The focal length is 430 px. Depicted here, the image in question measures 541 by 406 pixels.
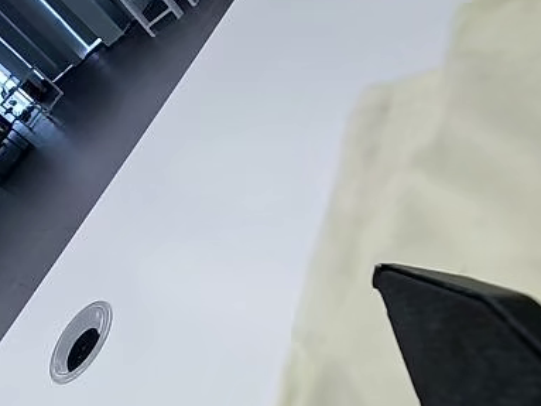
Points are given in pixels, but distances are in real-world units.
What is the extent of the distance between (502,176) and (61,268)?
1.241 feet

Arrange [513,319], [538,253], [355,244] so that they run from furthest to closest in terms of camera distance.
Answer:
[355,244], [538,253], [513,319]

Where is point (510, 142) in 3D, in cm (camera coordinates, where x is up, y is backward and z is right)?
(2.2, -19.0, 9.2)

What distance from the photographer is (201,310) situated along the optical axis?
23.6 cm

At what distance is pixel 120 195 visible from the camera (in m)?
0.427

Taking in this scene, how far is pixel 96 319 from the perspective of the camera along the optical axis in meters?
0.294

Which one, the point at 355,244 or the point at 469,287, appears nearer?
the point at 469,287

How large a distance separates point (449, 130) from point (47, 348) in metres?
0.308

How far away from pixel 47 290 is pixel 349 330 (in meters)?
0.326

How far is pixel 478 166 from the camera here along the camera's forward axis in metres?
0.192

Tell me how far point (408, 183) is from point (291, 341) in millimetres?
89

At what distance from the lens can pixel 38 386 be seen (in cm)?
27.7

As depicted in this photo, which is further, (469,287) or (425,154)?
(425,154)

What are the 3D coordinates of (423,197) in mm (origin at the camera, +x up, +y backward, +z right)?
(1, -198, 64)

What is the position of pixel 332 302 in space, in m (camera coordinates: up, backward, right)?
(-0.043, -0.187, 0.027)

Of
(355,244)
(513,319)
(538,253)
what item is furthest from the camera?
(355,244)

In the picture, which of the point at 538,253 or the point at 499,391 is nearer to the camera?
the point at 499,391

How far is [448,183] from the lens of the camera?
195mm

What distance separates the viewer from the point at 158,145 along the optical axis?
17.73 inches

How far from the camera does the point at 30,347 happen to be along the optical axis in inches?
12.82

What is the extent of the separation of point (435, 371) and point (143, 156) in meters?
0.420

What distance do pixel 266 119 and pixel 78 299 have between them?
21.0cm

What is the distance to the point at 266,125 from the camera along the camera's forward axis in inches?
13.20
